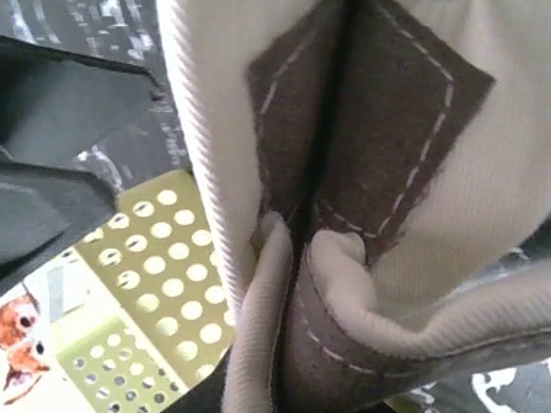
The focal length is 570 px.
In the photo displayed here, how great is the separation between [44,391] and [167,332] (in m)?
0.71

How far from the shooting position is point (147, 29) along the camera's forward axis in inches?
11.72

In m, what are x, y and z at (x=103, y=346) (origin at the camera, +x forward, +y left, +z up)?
(0.438, 0.133, -0.109)

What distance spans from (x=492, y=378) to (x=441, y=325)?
19.0 cm

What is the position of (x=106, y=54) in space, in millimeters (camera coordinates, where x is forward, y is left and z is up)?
(339, 96, 86)

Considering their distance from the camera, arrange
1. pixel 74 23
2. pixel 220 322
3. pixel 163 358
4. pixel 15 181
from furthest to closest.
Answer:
pixel 74 23
pixel 220 322
pixel 163 358
pixel 15 181

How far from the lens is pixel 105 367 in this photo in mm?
432

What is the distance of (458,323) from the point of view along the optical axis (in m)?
0.06

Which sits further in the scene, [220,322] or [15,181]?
[220,322]

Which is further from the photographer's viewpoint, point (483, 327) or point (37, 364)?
point (37, 364)

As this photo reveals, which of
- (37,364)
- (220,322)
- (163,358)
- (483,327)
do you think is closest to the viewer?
(483,327)

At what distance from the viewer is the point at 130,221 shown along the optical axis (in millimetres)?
283

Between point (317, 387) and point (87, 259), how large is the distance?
0.685ft

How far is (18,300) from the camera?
33.05 inches

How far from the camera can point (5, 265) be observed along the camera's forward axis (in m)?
0.14

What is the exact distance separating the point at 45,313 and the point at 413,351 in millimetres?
363

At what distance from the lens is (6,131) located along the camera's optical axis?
212mm

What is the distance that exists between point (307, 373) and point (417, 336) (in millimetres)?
21

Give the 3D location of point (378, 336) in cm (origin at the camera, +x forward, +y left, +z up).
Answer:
(6.5, -1.2, -1.5)

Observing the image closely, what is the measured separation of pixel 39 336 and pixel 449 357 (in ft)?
2.95

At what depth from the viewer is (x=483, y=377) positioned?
0.23m

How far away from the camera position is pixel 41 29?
0.38 meters

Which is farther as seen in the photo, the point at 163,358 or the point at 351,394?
the point at 163,358
